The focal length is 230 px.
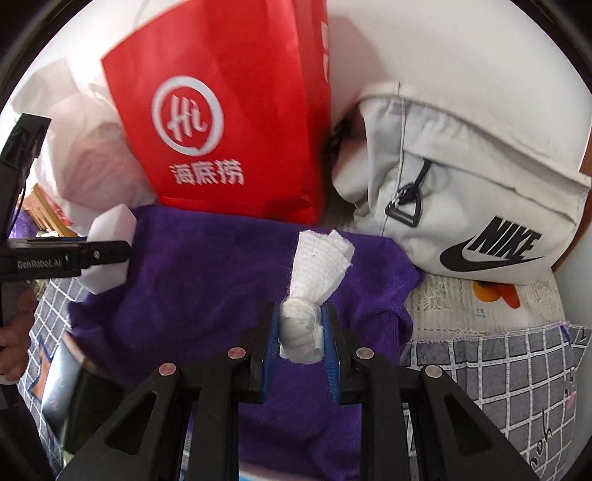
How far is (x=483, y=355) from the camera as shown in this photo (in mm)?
155

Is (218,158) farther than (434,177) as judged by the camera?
Yes

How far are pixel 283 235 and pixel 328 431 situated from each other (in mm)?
188

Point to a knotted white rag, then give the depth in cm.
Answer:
(310, 289), 12.8 cm

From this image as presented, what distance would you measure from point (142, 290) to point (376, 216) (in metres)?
0.279

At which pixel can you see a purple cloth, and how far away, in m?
[207, 273], 0.237 m

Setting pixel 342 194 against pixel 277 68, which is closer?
pixel 277 68

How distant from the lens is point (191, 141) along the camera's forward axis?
0.609 feet

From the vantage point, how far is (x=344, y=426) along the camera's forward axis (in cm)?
13.2

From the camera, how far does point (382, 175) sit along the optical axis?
0.630 feet

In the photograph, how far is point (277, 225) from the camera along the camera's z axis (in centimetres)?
23.5

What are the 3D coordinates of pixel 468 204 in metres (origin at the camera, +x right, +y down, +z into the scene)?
(0.143, -0.040, 0.153)

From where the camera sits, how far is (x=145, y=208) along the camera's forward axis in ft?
0.888

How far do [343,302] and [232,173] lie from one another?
0.161m

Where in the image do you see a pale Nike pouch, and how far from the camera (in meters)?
(462, 192), 0.152 meters

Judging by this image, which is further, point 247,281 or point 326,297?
point 247,281

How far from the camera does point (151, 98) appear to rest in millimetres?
149

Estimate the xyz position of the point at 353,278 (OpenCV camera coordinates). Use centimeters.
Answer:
(5.0, 2.5, 21.0)

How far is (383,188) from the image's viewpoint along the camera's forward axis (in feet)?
0.649

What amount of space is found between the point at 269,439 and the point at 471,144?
27.9 centimetres
